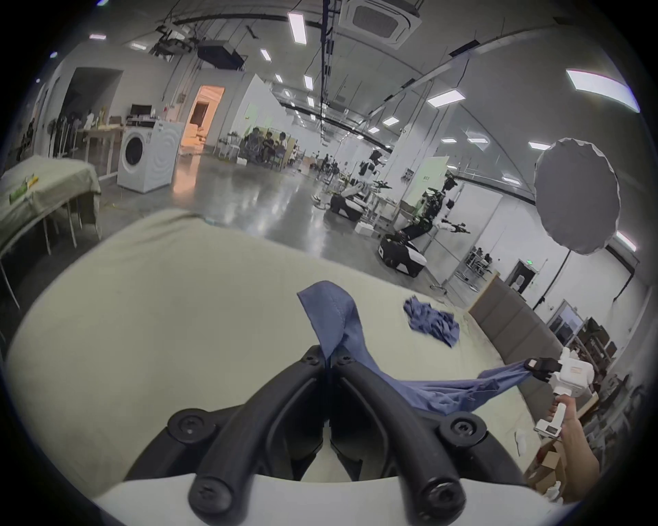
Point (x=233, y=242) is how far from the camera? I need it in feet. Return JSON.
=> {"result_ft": 2.3}
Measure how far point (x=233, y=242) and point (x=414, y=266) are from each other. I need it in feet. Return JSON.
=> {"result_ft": 8.1}
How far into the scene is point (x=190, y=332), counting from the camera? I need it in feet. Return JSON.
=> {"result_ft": 1.1}
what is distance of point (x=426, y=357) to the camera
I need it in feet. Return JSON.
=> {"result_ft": 1.9}
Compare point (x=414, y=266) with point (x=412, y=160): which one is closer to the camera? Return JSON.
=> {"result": "point (x=414, y=266)"}
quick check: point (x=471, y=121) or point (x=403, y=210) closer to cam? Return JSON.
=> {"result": "point (x=403, y=210)"}
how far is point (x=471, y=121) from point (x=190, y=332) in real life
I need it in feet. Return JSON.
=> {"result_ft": 29.3}
